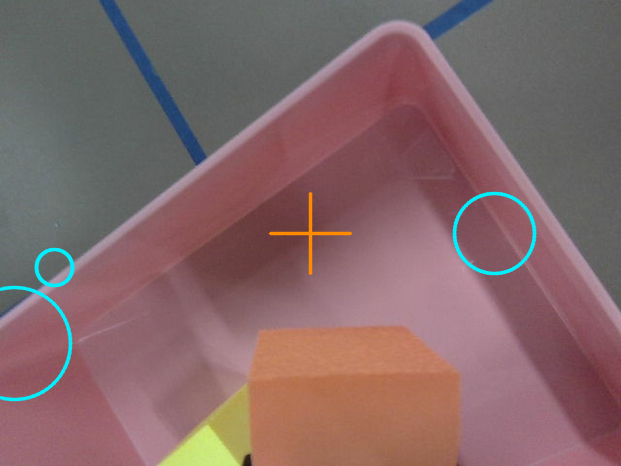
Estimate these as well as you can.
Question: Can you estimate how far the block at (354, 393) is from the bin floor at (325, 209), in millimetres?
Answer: 185 mm

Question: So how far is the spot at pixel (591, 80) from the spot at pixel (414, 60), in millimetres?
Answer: 107 mm

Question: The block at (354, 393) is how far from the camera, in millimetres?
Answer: 98 mm

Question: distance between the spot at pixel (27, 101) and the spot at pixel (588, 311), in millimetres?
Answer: 383 mm

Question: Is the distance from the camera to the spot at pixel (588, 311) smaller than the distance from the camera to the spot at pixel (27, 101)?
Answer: Yes

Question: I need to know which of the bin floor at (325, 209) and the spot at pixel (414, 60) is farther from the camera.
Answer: The bin floor at (325, 209)

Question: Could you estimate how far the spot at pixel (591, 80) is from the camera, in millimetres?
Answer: 236 mm

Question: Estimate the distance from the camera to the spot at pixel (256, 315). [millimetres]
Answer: 295 mm

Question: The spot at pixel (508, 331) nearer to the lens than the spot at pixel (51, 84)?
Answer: Yes

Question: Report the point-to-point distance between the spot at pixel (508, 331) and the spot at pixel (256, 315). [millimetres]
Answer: 154 mm

